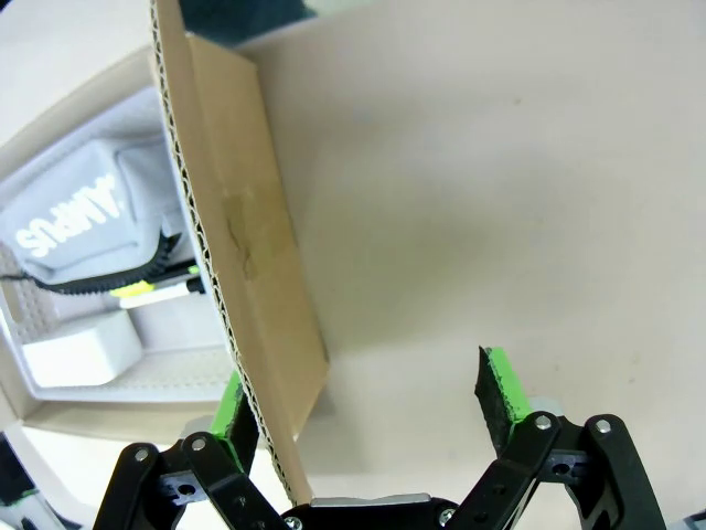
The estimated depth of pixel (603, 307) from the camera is 267 millimeters.
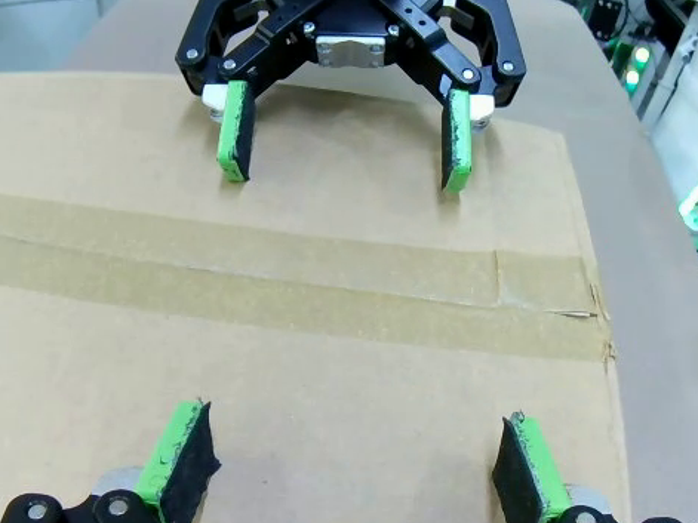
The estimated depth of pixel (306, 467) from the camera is 143 millimeters.
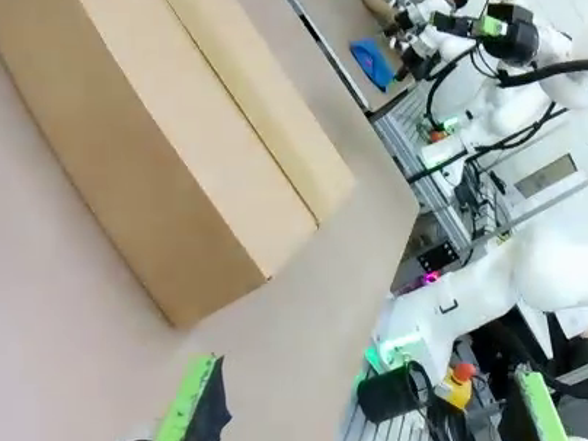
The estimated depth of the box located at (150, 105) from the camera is 345 millimeters.
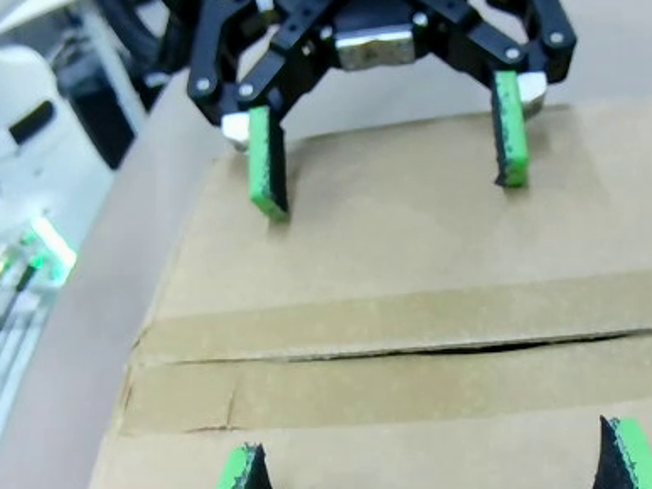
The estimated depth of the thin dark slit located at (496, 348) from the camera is 170 millimeters.
